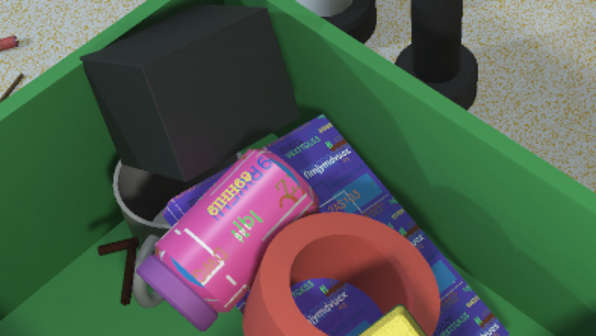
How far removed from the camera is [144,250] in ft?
2.322

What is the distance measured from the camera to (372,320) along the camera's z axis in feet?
2.191

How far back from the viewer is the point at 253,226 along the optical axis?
2.053 feet

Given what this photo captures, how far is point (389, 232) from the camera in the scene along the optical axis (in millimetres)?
640

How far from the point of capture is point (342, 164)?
28.57 inches

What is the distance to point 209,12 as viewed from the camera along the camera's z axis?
27.91 inches

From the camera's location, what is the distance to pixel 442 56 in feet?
2.633

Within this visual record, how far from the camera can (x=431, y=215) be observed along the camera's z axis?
0.739m

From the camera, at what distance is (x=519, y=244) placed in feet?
2.202
